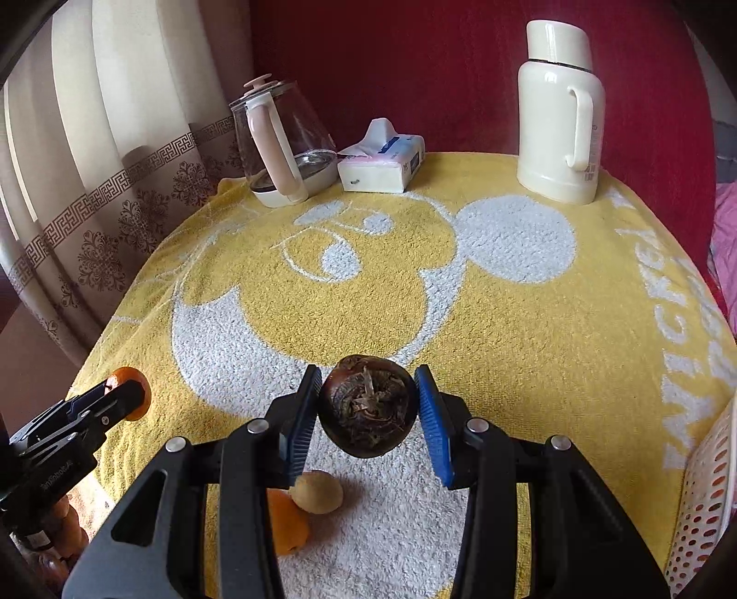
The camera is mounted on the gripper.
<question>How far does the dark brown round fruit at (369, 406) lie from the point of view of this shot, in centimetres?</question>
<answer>~10.0 cm.</answer>
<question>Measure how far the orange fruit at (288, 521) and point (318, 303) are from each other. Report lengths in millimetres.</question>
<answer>~172 mm.</answer>
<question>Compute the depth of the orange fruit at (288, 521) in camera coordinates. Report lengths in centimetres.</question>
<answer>~10.2 cm.</answer>
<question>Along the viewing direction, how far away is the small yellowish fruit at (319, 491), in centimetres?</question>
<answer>~11.5 cm.</answer>
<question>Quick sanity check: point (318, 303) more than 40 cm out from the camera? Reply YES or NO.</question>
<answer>NO.</answer>
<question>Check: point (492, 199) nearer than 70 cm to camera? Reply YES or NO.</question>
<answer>YES.</answer>
